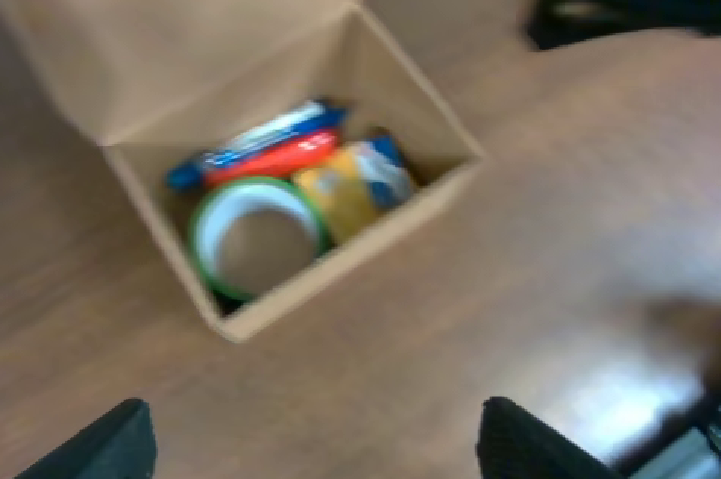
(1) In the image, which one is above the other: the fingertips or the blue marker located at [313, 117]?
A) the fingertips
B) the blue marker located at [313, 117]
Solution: B)
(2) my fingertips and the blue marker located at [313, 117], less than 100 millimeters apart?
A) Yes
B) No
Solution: B)
